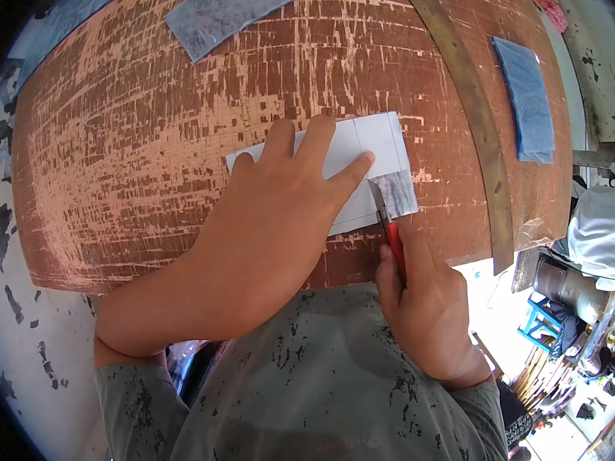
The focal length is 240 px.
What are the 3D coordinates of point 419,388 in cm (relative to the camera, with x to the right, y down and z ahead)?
(11.8, 17.4, 19.4)

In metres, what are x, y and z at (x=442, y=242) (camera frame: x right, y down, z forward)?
(0.159, 0.014, 0.247)

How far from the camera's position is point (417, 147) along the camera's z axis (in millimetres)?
215

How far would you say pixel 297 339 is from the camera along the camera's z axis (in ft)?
0.870

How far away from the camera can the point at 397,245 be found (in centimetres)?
20.4

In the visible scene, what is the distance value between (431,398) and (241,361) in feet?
0.742

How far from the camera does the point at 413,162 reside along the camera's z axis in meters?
0.221

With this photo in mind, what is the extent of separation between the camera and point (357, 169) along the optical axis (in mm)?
190

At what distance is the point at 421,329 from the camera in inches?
6.28

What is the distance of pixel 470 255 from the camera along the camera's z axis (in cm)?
25.3

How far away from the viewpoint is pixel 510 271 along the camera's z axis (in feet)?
4.052

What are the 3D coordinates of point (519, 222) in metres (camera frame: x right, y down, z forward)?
(0.307, -0.012, 0.242)

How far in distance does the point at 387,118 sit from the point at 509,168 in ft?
0.626

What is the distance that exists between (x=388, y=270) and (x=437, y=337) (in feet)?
0.246

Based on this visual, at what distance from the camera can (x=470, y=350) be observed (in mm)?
175

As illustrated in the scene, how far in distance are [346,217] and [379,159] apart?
67 millimetres
